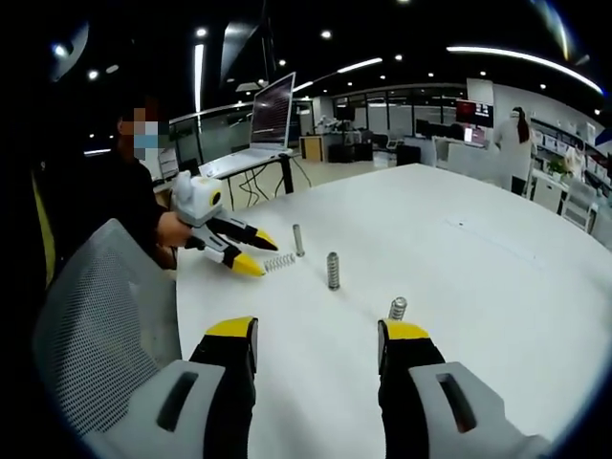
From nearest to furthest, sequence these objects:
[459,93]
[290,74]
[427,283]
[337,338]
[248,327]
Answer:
[248,327] < [337,338] < [427,283] < [290,74] < [459,93]

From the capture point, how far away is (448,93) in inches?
143.61

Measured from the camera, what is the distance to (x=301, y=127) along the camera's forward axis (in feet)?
17.866

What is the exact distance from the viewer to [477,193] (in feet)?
1.885

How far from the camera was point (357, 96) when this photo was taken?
5.008 m

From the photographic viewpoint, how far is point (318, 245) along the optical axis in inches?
15.04

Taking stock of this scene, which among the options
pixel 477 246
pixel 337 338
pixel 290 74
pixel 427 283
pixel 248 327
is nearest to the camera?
pixel 248 327

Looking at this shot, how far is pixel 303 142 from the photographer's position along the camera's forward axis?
511.0 cm

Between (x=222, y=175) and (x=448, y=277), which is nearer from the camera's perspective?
(x=448, y=277)

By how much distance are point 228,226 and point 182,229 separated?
8.3cm

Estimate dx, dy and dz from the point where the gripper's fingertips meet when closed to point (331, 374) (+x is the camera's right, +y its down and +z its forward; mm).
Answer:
(14, 81, 44)

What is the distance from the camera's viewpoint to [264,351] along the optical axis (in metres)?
0.199

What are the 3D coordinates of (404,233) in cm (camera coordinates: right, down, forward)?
(18.7, 0.0, 38.9)

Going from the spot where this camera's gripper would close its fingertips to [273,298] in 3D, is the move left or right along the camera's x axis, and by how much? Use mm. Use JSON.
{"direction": "left", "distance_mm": 60}

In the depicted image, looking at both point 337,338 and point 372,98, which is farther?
point 372,98

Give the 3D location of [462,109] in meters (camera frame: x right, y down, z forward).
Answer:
(2.196, -1.844, 1.960)

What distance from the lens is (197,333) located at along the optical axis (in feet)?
0.713

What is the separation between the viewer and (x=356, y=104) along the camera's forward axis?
515.9 centimetres

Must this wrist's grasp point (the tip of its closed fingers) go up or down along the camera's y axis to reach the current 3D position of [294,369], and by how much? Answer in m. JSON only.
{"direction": "down", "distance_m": 0.080}

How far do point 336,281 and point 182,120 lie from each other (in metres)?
6.343

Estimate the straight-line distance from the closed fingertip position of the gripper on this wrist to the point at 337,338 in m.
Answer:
0.104

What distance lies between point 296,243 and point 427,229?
0.284 metres

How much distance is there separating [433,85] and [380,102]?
1769 millimetres

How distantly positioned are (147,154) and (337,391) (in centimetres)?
642.1

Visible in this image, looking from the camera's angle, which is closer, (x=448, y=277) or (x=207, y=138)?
(x=448, y=277)

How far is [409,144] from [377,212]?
4527 millimetres

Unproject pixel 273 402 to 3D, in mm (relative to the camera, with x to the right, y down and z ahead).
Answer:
(-39, 164, 144)
